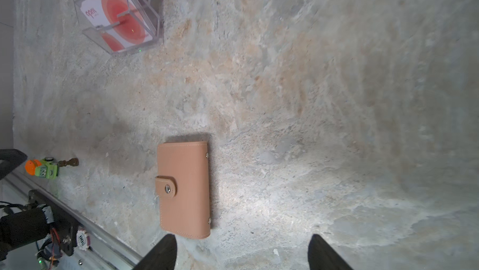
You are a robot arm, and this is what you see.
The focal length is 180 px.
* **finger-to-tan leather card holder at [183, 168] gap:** 0.142 m
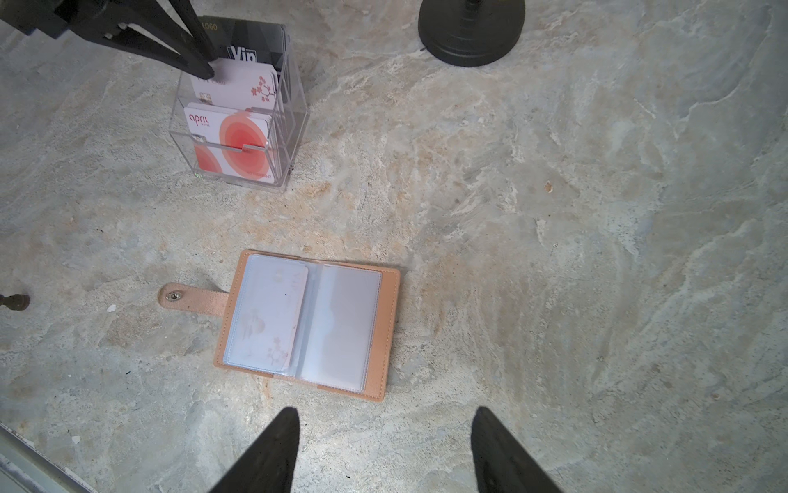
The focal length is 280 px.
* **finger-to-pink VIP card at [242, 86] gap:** 0.289 m
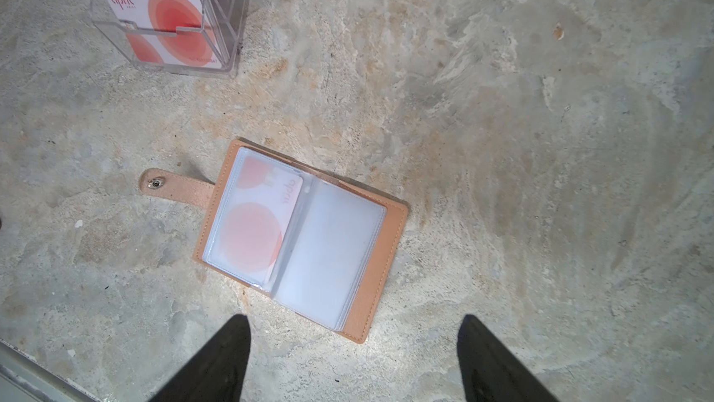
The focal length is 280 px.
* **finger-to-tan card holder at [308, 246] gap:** 0.142 m
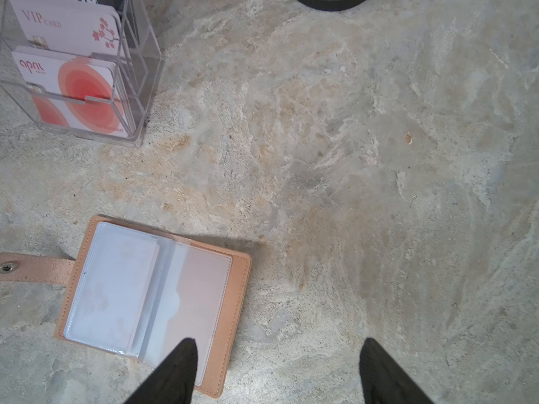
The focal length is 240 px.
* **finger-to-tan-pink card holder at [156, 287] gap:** 0.163 m
